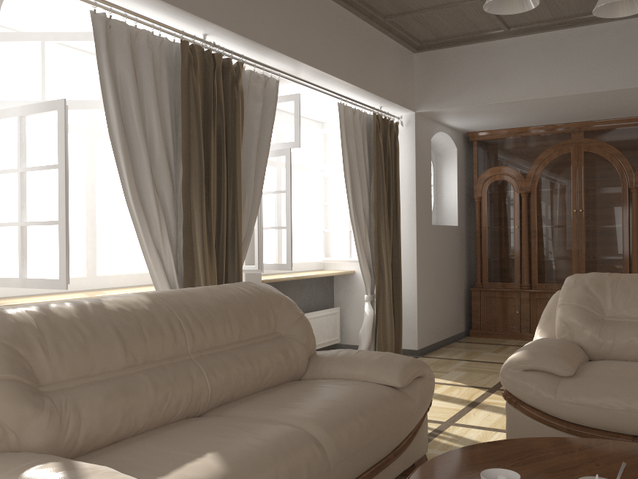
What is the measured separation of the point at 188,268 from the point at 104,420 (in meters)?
1.58

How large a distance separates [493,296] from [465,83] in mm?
2483

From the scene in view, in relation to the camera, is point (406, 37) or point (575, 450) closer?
point (575, 450)

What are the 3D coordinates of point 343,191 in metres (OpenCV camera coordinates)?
(0.24, -0.48, 6.48)

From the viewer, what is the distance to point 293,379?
9.91 feet

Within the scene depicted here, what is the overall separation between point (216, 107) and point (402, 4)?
1.98 meters

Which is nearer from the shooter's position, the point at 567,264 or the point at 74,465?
the point at 74,465

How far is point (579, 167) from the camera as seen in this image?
21.9 ft

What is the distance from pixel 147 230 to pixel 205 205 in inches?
15.6

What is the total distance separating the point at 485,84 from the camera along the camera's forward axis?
5.74 meters

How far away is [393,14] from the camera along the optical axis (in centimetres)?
516

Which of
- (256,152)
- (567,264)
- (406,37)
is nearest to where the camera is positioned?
(256,152)

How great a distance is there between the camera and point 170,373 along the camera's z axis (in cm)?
235

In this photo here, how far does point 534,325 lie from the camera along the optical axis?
22.6ft

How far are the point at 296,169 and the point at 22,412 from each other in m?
4.54

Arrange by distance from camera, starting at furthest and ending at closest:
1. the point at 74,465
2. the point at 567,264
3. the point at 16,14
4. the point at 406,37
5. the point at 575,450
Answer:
the point at 567,264
the point at 406,37
the point at 16,14
the point at 575,450
the point at 74,465

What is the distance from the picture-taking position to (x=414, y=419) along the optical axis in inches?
111

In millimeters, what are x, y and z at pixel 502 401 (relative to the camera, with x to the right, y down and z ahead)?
(1243, 1095, 4364)

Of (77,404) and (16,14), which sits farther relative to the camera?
(16,14)

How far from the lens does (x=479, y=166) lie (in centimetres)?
723

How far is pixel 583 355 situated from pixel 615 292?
0.41 m

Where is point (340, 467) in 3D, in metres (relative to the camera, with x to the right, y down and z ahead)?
(0.07, 0.79, 2.24)

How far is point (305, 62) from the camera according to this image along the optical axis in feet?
14.4
